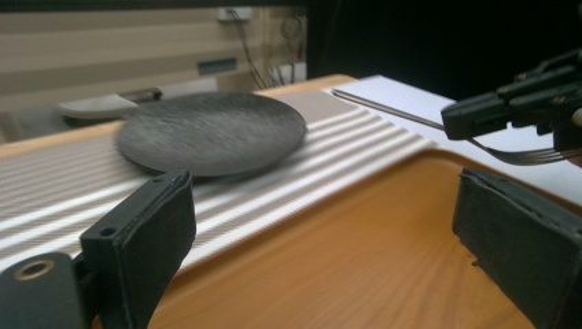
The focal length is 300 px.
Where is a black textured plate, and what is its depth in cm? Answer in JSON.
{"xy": [213, 133], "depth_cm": 35.2}
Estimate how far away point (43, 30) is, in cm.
102.0
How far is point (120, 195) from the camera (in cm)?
26.3
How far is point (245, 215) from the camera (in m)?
0.25
